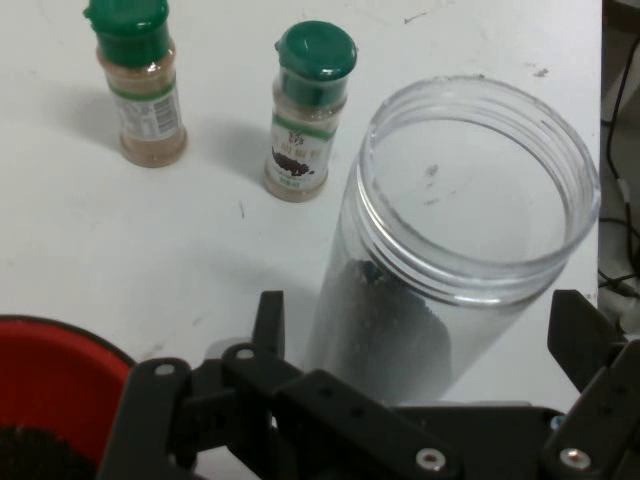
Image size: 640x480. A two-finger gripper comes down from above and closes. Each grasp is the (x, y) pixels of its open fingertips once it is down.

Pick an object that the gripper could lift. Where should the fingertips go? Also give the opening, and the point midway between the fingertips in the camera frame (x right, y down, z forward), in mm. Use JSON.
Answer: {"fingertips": [[422, 332], [487, 47]], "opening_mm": 87, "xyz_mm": [36, -17, 158]}

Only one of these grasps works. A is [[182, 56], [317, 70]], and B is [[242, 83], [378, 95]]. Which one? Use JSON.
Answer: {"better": "B", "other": "finger_hits_object"}

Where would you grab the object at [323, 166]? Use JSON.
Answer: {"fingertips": [[250, 85], [369, 102]]}

